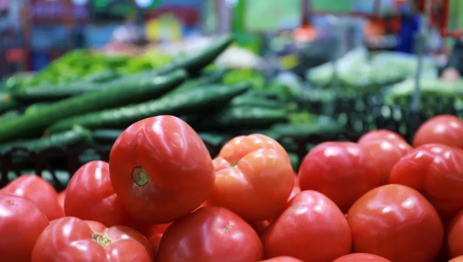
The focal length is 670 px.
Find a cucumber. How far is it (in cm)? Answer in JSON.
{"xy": [155, 107], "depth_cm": 90.1}
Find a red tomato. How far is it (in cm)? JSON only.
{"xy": [161, 169], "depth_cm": 51.6}
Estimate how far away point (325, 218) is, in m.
0.55
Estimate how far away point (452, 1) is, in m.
1.08
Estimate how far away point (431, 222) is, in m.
0.55
